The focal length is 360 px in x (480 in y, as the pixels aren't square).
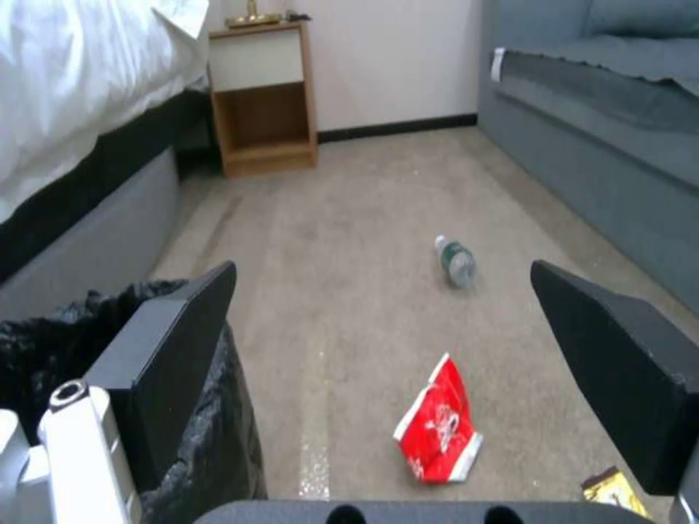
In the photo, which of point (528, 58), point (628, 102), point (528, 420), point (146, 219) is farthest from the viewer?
point (528, 58)

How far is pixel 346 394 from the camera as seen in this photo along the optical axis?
0.615 metres

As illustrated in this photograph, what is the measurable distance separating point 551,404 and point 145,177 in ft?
3.509

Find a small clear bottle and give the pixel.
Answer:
[455, 260]

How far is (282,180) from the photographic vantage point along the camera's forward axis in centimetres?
148.1

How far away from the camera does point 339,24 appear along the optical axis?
65.23 inches

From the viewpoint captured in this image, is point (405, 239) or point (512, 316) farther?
point (405, 239)

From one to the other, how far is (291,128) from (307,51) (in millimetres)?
304

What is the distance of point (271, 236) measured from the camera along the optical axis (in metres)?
1.094

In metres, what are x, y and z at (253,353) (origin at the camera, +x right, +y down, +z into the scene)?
(-0.195, 0.130, 0.712)

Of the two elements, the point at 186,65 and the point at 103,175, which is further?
the point at 186,65

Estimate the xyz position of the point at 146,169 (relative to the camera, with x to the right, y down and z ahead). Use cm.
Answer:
(-59.9, -21.2, 103.8)

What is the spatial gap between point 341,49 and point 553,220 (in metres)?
1.146

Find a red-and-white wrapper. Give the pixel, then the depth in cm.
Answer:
(439, 430), 49.4 cm

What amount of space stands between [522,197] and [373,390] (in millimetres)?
798

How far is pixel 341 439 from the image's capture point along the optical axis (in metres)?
0.549

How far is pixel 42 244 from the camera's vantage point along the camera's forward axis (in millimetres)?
664

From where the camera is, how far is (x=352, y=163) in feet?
5.079

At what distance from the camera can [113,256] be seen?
0.847m
